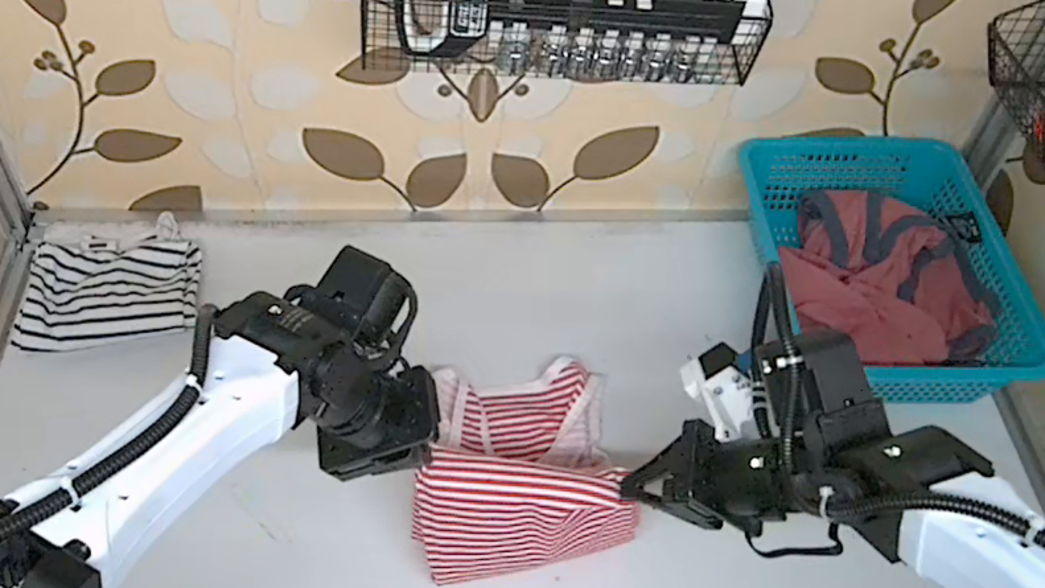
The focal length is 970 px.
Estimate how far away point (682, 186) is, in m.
1.228
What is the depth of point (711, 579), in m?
0.926
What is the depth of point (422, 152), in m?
1.195
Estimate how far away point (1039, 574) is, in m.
0.514
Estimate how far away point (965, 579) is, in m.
0.551
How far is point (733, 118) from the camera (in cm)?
115.0
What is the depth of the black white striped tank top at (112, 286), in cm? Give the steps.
Edges: (23, 298), (200, 275)
Real size ≈ 19.8 cm
Apparent size = √((200 - 23)² + (298 - 275)²) = 178 px
Distance = focal length × real size / apparent size = 970 × 19.8 / 178 = 107.9 cm
